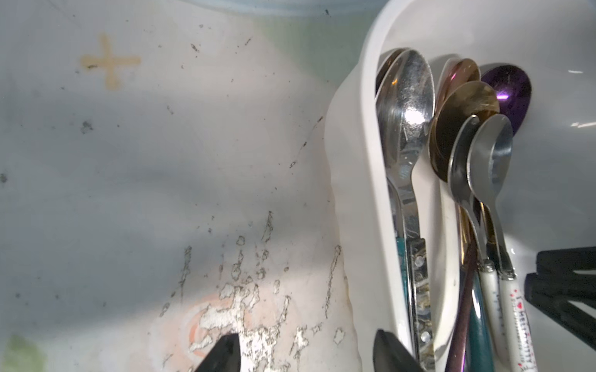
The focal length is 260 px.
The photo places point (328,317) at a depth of 15.5 cm.
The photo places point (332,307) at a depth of 15.6 cm.
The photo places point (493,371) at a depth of 16.8 cm.
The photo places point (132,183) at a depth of 13.0 cm.
